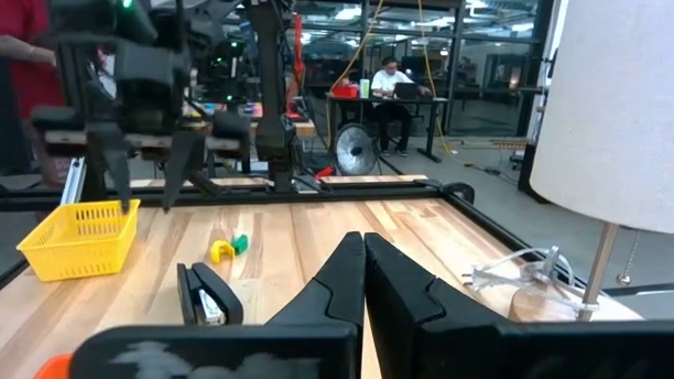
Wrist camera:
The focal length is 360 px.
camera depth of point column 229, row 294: 41.1cm
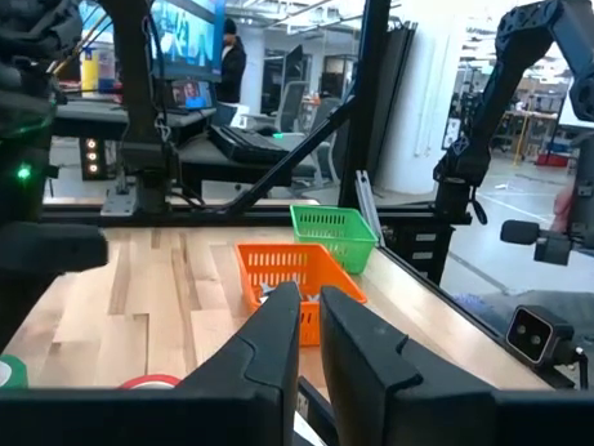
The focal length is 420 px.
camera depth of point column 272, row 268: 52.2cm
